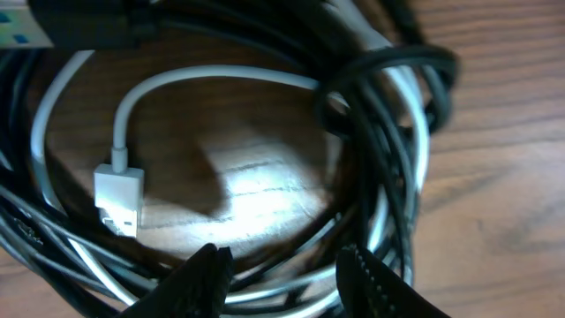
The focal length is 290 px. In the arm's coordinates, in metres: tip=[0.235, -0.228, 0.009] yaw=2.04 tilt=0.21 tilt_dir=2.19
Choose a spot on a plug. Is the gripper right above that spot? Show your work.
Plug: at (118, 185)
Spot straight below the gripper: (270, 222)
Offset right in the picture ≈ -0.050 m
Offset up in the picture ≈ 0.023 m
Picture right, in the arm's axes = (cos(yaw), sin(yaw)) = (cos(2.04), sin(2.04)) = (-0.452, 0.892)
Picture up, in the arm's axes = (-sin(yaw), cos(yaw)) = (-0.892, -0.452)
Move = offset right * picture right + offset up * picture up = -0.050 * (-0.452, 0.892) + 0.023 * (-0.892, -0.452) = (0.002, -0.055) m
New position = tip + move = (0.235, -0.228) + (0.002, -0.055) = (0.237, -0.283) m
Distance to move = sqrt(0.002^2 + (-0.055)^2) = 0.055 m
Lined up (within 0.02 m)? 0.055 >= 0.02, so no
